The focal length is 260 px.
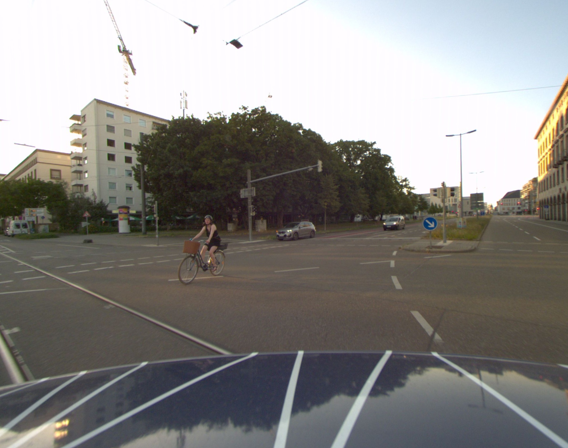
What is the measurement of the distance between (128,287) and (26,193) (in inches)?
1815

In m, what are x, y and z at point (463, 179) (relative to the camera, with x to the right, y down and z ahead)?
(15.86, -3.94, 21.66)

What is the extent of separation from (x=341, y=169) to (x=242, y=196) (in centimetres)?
1969

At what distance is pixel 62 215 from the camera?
46339 mm

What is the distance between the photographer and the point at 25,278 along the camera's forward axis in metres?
8.93

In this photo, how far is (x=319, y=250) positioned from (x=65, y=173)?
7548 cm

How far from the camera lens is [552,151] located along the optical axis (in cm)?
4555

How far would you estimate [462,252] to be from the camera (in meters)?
10.6

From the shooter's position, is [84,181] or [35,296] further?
[84,181]

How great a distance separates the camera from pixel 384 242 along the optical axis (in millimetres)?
17035

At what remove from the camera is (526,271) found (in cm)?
724

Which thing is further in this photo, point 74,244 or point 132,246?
point 74,244

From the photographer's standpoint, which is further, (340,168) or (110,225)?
(110,225)

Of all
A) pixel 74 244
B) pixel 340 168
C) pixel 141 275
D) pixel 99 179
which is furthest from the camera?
pixel 99 179

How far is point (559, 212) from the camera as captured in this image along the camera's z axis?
4197 cm

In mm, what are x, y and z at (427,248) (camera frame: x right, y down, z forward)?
(6779, 1173, 11756)

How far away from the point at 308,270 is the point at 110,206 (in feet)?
180

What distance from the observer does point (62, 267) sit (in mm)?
11028

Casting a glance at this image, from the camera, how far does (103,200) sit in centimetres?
5110

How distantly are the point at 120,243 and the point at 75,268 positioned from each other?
14961 mm

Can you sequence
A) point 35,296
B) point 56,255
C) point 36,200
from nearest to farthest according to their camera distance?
point 35,296 < point 56,255 < point 36,200

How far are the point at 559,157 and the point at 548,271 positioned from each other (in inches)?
1947

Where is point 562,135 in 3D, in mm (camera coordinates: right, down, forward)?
(43958, -13865, 37686)
